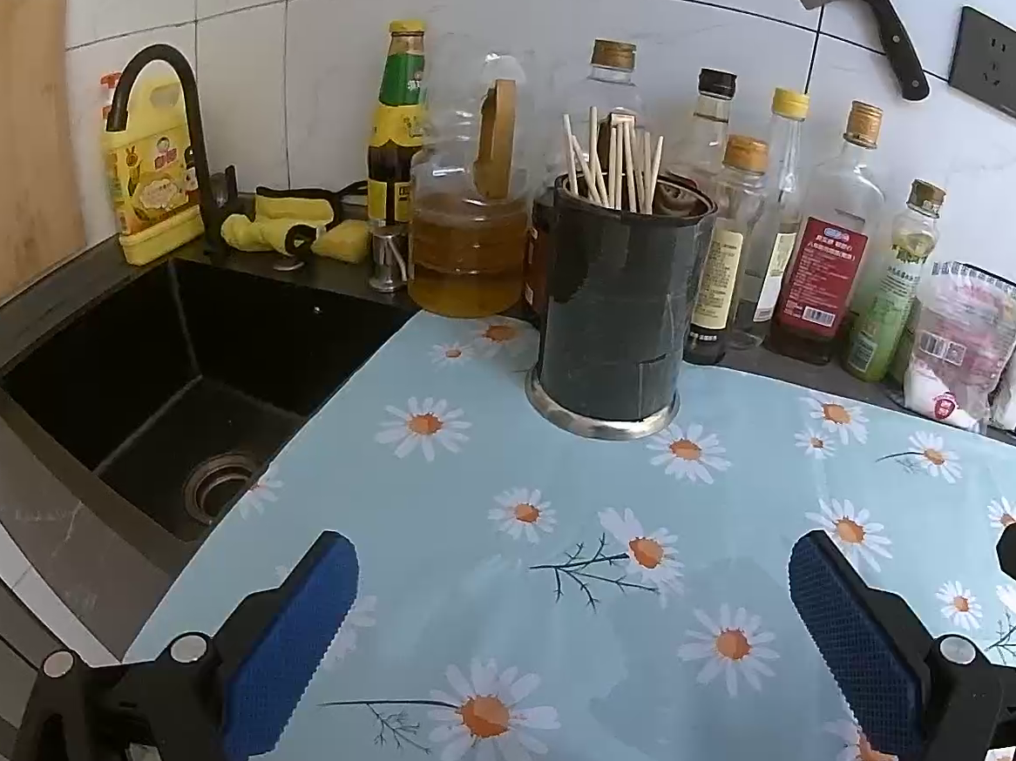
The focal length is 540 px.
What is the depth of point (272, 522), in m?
0.278
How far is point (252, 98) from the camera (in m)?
0.553
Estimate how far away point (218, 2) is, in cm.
47.3
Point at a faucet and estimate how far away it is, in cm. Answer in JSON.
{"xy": [212, 202], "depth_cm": 53.0}
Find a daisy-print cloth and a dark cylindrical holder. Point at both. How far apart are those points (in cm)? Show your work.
Daisy-print cloth: at (574, 693), depth ≈ 22.8 cm
Dark cylindrical holder: at (623, 272), depth ≈ 31.2 cm
Offset in the image plane ≈ 21.6 cm
Depth offset = 31.2 − 22.8 = 8.4 cm
Total distance = √(offset in the image plane² + depth offset²) = √(21.6² + 8.4²) = 23.2 cm
